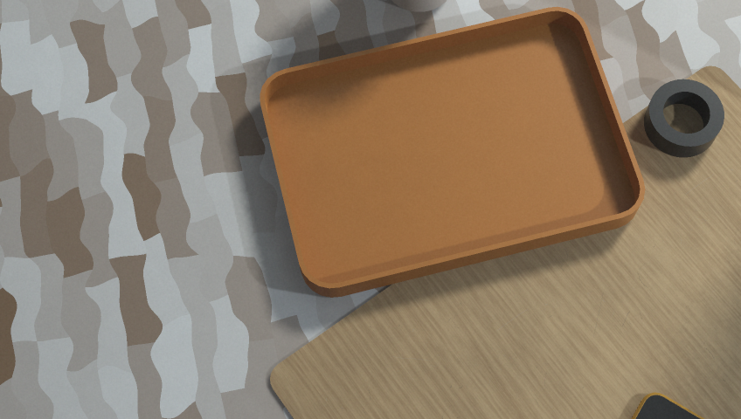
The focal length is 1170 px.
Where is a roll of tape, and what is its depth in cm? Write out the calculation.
Position in the image: (694, 99)
Endpoints: (663, 151), (703, 84)
Apparent size = √((703 − 663)² + (151 − 84)²) = 78 px
Real size ≈ 5.5 cm
Depth = focal length × real size / apparent size = 1170 × 5.5 / 78 = 82.5 cm
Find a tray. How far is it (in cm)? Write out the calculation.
Position in the image: (448, 151)
Endpoints: (281, 190), (616, 107)
Apparent size = √((616 − 281)² + (190 − 107)²) = 345 px
Real size ≈ 23.7 cm
Depth = focal length × real size / apparent size = 1170 × 23.7 / 345 = 80.4 cm
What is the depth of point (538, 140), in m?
0.81
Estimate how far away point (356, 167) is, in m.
0.81
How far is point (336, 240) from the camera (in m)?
0.79
